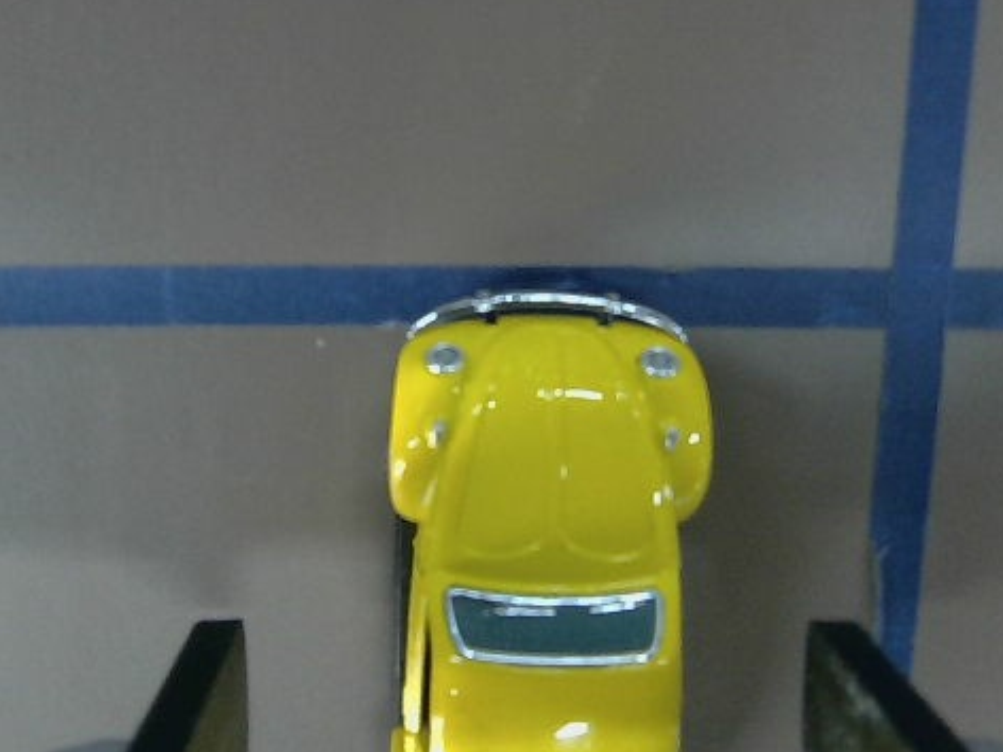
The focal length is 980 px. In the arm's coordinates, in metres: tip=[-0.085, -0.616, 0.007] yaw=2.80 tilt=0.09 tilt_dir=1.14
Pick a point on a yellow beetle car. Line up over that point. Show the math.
Yellow beetle car: at (553, 411)
Where the gripper would land: (519, 649)
Offset right in the image ≈ 0.002 m
Offset up in the image ≈ 0.047 m
Image right, in the arm's axes = (cos(yaw), sin(yaw)) = (cos(2.80), sin(2.80)) = (-0.942, 0.335)
Image up, in the arm's axes = (-sin(yaw), cos(yaw)) = (-0.335, -0.942)
Move = offset right × image right + offset up × image up = 0.002 × (-0.942, 0.335) + 0.047 × (-0.335, -0.942) = (-0.018, -0.044) m
Goal = tip + move = (-0.085, -0.616) + (-0.018, -0.044) = (-0.103, -0.660) m
Distance to move = √((-0.018)² + (-0.044)²) = 0.048 m
Lined up before moving (within 0.02 m)? 0.048 ≥ 0.02, so no
